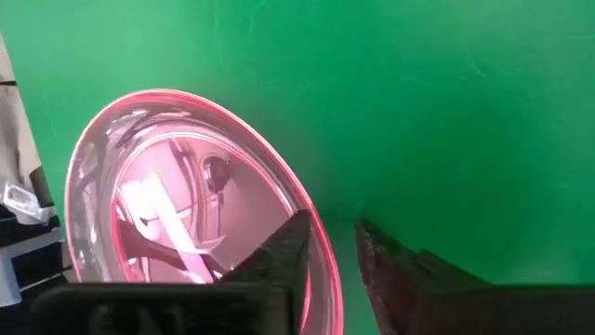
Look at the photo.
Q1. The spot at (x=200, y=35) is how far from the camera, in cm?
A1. 12 centimeters

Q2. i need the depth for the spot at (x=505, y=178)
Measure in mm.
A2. 79 millimeters

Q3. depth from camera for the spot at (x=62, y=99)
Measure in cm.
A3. 18 centimeters

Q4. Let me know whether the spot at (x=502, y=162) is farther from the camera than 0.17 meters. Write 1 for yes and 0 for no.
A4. 0

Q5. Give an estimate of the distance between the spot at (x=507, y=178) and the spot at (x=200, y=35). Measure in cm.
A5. 12 centimeters

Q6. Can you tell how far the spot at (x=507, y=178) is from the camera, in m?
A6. 0.08 meters

